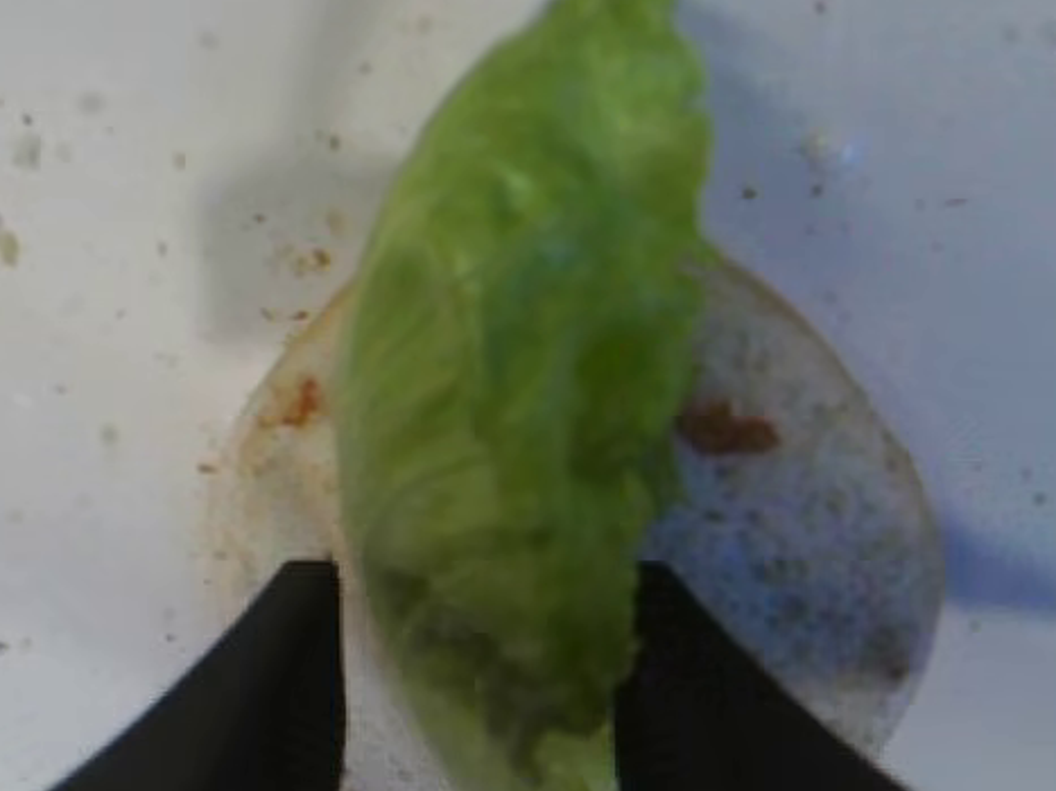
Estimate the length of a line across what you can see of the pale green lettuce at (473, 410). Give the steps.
Real size ≈ 3.6 cm
Opposite edges: (335, 396), (670, 430)
Size in pixels = √((670 − 335)² + (430 − 396)²) = 337 px
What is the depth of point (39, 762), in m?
0.18
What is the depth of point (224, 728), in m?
0.08
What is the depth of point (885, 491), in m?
0.12
